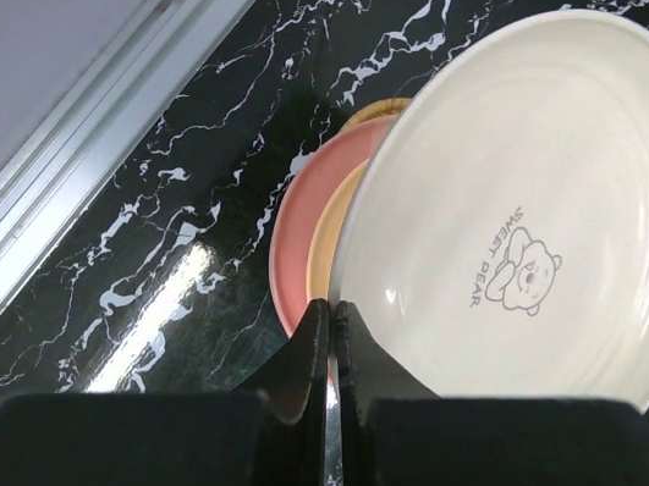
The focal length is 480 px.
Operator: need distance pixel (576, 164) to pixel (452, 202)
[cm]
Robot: 5.8cm
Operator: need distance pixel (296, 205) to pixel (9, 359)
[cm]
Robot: 25.0cm
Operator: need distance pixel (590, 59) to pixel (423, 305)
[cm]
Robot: 10.7cm
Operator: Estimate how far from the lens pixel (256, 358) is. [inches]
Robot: 15.1in
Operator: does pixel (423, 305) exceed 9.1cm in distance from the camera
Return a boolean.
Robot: True
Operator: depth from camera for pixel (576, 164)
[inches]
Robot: 7.3in
